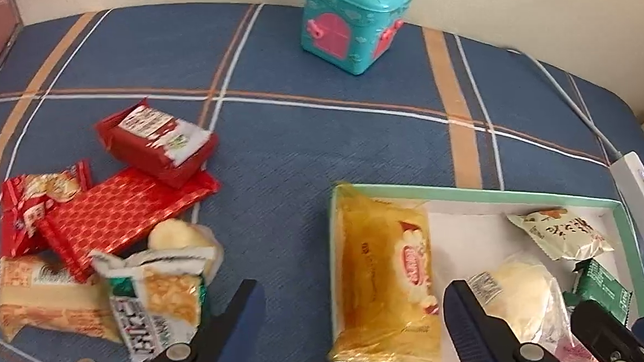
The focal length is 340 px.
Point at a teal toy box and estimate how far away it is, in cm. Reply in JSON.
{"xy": [356, 15], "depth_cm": 23.8}
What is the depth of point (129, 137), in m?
0.183
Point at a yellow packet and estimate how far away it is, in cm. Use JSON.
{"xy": [389, 278], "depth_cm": 16.1}
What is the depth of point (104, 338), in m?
0.147
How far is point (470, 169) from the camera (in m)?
0.266
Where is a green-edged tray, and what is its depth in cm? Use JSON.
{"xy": [628, 229], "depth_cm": 25.1}
